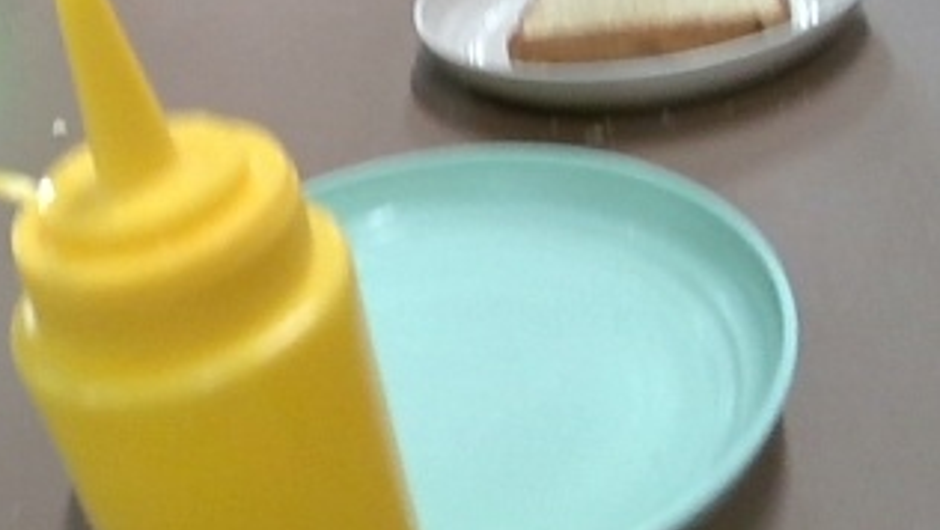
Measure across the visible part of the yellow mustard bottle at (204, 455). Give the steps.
Real size ≈ 4.4 cm
Opposite edges: (88, 517), (372, 367)
Apparent size = √((372 − 88)² + (517 − 367)²) = 321 px
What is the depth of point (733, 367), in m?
0.304
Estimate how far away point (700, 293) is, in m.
0.336
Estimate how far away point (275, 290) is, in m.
0.142
